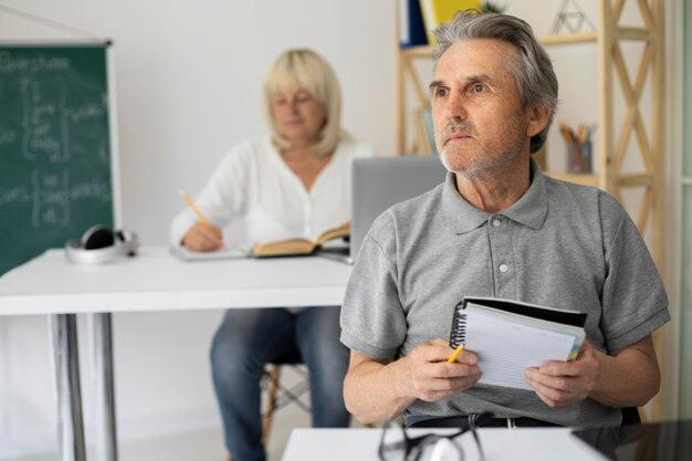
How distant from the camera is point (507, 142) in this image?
4.30 feet

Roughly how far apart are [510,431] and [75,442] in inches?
48.7

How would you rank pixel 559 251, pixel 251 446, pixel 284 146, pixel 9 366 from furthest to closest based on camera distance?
1. pixel 9 366
2. pixel 284 146
3. pixel 251 446
4. pixel 559 251

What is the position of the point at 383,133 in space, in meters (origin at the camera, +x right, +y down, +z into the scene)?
(0.15, -0.39, 3.39)

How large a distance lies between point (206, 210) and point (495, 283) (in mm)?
1441

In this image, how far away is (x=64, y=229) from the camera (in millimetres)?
3025

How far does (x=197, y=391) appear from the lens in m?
3.33

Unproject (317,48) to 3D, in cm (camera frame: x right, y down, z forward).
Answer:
(-11, -71, 329)

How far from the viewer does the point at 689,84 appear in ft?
8.26

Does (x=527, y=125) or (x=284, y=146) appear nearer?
(x=527, y=125)

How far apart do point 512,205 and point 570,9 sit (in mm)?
1966

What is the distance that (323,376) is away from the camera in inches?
87.1

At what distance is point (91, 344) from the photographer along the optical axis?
2174 millimetres

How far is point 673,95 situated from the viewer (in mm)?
2611

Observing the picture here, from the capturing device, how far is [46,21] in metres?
3.08

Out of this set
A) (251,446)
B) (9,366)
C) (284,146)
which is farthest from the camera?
(9,366)

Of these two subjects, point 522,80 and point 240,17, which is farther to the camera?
point 240,17

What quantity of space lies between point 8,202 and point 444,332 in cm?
214

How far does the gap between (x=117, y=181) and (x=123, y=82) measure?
0.40 metres

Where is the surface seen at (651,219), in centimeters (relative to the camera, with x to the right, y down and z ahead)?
(99, -4, 273)

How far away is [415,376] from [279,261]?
1.05 metres

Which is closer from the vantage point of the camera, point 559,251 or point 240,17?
point 559,251

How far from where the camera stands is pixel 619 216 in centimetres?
133
